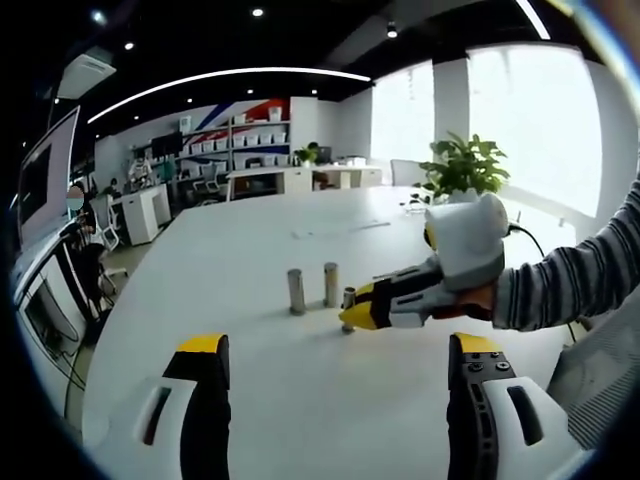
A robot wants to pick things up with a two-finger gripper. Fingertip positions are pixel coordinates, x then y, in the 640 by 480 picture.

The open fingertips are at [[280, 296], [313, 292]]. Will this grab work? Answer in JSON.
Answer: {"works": true}

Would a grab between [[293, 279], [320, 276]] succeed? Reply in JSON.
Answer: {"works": false, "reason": "misses"}

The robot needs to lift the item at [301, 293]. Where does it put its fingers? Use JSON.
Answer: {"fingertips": [[282, 293], [311, 290]]}

